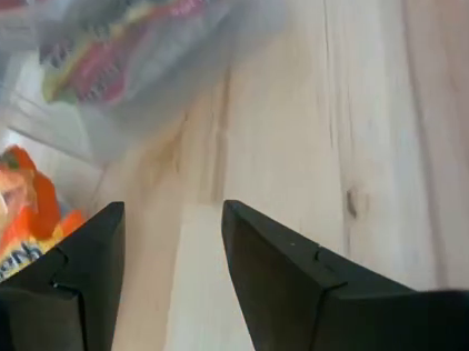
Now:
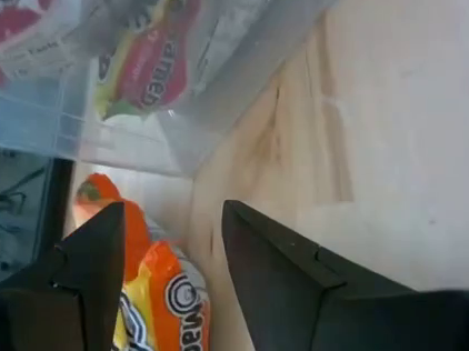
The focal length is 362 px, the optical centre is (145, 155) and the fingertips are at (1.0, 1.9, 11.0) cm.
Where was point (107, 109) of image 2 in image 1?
[53, 94]
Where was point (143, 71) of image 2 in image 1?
[92, 71]
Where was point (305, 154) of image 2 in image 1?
[197, 168]
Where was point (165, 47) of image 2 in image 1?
[114, 57]
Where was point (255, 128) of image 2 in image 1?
[162, 139]
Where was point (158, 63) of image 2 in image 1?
[105, 68]
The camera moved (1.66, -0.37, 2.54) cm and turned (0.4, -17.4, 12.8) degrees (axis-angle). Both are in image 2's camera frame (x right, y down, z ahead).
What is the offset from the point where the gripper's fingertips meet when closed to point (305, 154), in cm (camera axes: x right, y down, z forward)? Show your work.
Match in image 1: (197, 168)
Lens distortion: small
Without the rotation = (197, 168) rotated by (-0.4, 17.4, -12.8) degrees = (319, 146)
Parallax in x = 319 − 305 = 14 px
Pixels from centre = 319 − 145 = 174 px
Depth = (focal length × move right − pixels from centre × move ahead) ÷ parallax = (362 × 1.66 − 174 × 2.54) ÷ 14 = (600.92 − 441.96) ÷ 14 = 158.96 ÷ 14 = 11.4 cm
Right of the camera = (x − centre x) × depth ÷ focal length = (305 − 145) × 11.4 ÷ 362 = 5.0 cm
Down from the camera = (y − centre y) × depth ÷ focal length = (154 − 155) × 11.4 ÷ 362 = 0.0 cm
Offset = (right, down, depth) − fingertips = (5.0, 0.0, 11.4) − (1.0, 1.9, 11.0) = (4.0, -1.9, 0.4) cm
Between the fingers? maybe
